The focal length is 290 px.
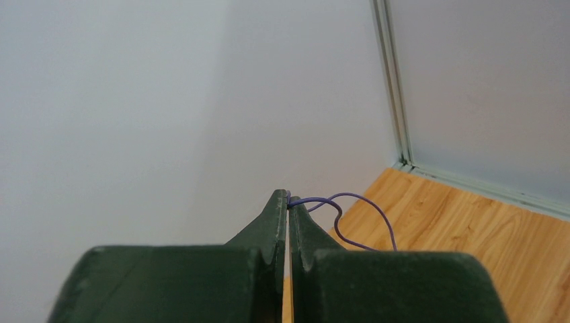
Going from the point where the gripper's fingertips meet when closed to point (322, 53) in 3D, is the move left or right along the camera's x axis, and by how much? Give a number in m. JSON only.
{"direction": "right", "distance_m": 0.067}

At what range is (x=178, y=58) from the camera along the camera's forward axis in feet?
1.393

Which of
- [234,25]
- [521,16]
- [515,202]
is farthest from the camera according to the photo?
[515,202]

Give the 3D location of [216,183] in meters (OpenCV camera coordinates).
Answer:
(-0.132, 0.034, 0.524)

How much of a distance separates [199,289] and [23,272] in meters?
0.500

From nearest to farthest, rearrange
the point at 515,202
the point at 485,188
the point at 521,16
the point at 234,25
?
the point at 234,25 < the point at 521,16 < the point at 515,202 < the point at 485,188

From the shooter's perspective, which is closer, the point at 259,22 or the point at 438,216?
the point at 259,22

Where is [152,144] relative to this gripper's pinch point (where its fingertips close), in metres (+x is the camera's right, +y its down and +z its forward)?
(-0.207, -0.049, 0.286)

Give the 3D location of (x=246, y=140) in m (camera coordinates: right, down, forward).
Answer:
(-0.081, -0.044, 0.541)

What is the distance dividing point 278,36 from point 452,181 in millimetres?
601

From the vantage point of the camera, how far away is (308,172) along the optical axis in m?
0.667

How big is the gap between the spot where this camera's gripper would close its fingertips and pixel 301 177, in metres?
0.508

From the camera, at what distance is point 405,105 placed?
2.580 ft

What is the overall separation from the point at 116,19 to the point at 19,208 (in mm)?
265

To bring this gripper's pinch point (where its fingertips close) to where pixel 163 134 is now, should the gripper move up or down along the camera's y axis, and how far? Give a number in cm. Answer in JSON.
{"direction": "up", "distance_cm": 6.5}

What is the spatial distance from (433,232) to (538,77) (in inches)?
14.42

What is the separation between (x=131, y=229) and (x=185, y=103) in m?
0.214

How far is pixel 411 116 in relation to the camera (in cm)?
79.6

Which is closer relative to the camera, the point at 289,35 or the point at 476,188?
the point at 289,35

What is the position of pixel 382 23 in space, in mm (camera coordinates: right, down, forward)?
(212, -325, 664)

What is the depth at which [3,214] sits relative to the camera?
0.348 meters

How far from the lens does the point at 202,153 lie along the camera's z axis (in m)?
0.491

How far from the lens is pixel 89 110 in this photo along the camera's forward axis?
37.4cm

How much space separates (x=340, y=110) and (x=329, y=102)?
43 millimetres

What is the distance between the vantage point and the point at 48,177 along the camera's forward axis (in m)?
0.365

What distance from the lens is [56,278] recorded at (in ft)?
1.319

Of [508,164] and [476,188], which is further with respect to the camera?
[476,188]
